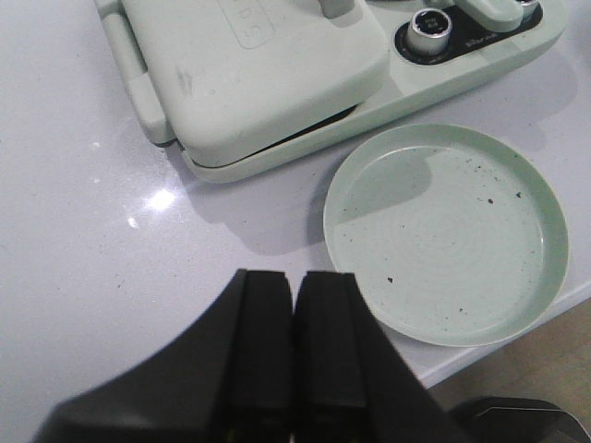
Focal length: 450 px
greater camera distance (pixel column 576, row 345, pixel column 18, row 297):
pixel column 576, row 345
pixel column 197, row 243 / pixel column 576, row 345 distance (centimeters):
111
line length pixel column 494, row 394 to pixel column 532, row 106 (centimeters):
89
distance from pixel column 522, row 191 to pixel column 18, row 297 (centimeters):
41
